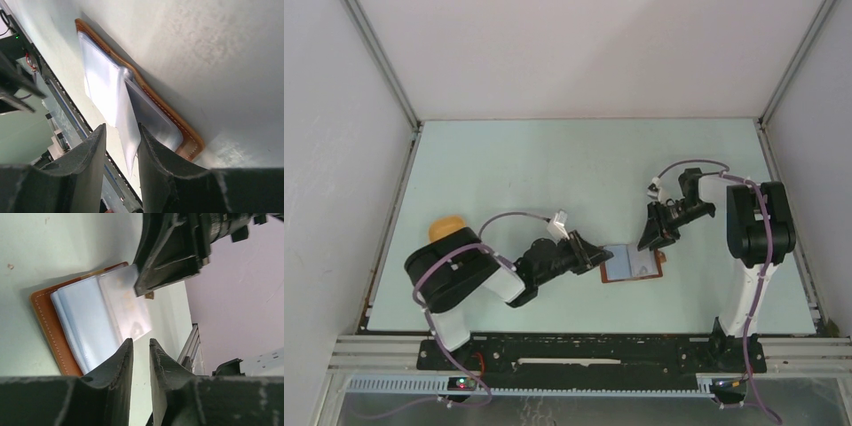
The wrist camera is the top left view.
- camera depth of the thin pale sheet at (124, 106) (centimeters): 16.1
